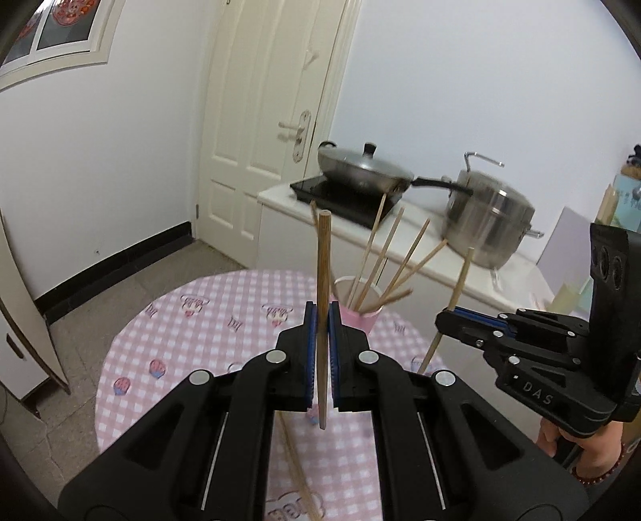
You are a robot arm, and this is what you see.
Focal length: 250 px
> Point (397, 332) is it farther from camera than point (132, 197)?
nope
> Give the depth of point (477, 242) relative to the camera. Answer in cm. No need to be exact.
60 centimeters
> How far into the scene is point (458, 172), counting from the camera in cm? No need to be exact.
83 centimeters
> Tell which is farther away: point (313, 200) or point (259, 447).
point (313, 200)
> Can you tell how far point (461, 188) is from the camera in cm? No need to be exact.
53 centimeters
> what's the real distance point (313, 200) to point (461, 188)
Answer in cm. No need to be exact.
38 centimeters
